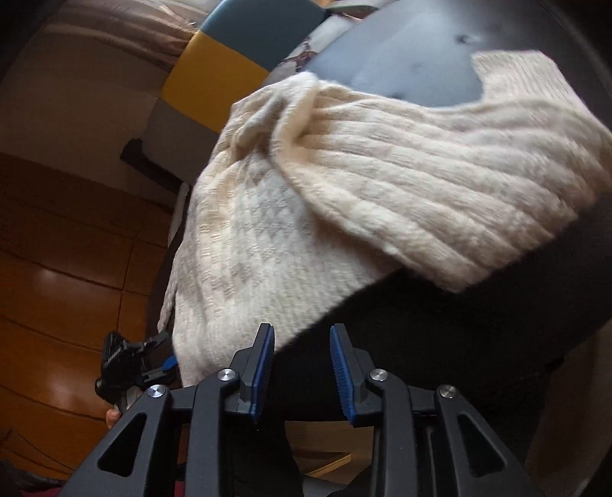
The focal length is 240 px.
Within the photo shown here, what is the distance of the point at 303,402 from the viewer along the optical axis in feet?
0.528

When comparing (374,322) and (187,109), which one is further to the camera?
(187,109)

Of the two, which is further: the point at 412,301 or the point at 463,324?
the point at 412,301

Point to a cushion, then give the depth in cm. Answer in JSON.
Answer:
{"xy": [214, 73], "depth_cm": 68.6}

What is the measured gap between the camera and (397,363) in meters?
0.111

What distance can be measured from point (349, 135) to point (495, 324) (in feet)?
0.523

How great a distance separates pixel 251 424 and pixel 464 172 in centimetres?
14.4

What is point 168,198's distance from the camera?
1.465 m

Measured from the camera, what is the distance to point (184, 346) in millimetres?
267

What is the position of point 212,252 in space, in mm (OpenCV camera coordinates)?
(-109, -18, 277)

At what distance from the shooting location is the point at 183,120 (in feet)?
2.778

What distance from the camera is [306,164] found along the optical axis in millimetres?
174

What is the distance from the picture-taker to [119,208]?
4.186 feet

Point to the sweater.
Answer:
(344, 191)

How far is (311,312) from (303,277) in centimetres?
2.6

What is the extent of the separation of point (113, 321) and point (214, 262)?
1.198 m

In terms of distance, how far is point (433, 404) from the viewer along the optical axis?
62mm

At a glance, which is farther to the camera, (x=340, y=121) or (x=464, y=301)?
(x=340, y=121)

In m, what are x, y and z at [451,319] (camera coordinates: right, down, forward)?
(0.073, 0.026, 0.095)
